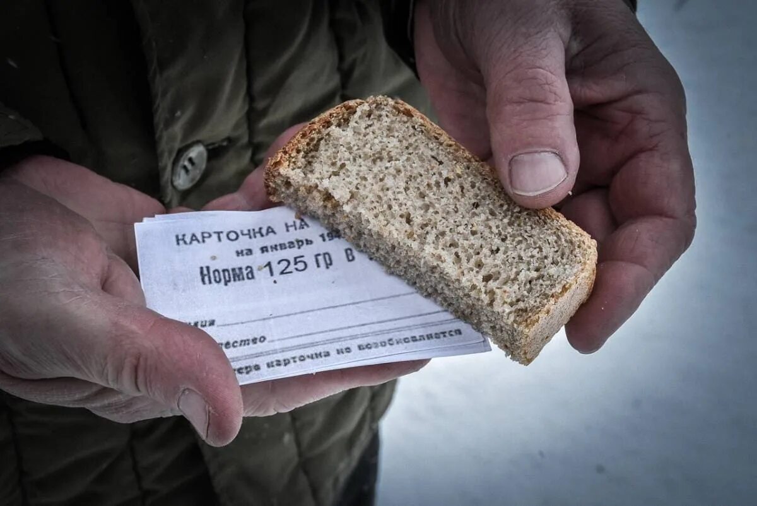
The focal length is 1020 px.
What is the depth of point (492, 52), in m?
0.37
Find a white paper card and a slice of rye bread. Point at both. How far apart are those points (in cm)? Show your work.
White paper card: at (289, 295), depth ≈ 35.4 cm
Slice of rye bread: at (438, 219), depth ≈ 36.2 cm
Offset across the image ≈ 5.8 cm
Depth offset = 36.2 - 35.4 = 0.8 cm
Total distance = √(offset across the image² + depth offset²) = √(5.8² + 0.8²) = 5.9 cm
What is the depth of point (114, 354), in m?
0.28
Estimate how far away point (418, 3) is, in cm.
43.6
